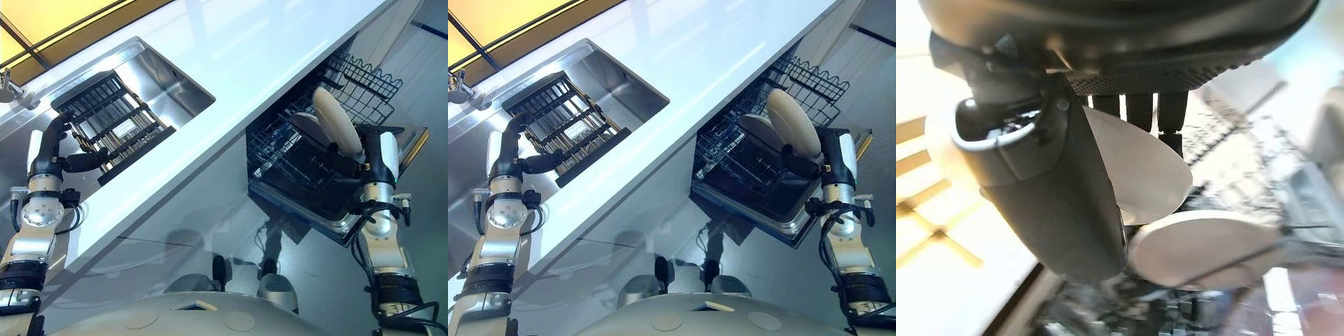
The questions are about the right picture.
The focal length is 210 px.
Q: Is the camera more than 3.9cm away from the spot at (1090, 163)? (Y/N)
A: Y
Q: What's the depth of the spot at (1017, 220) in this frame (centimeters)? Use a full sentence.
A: The distance between the lens and the spot at (1017, 220) is 6.6cm.
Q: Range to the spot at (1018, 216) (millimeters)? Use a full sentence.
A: From where the picture was taken, the spot at (1018, 216) is about 65mm away.
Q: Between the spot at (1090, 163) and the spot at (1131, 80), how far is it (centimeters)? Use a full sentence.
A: The direct distance between the spot at (1131, 80) and the spot at (1090, 163) works out to 3.3cm.
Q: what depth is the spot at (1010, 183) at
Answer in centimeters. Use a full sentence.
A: The camera sees the spot at (1010, 183) at a depth of 5.7cm.
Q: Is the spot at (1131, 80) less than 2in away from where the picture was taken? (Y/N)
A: N
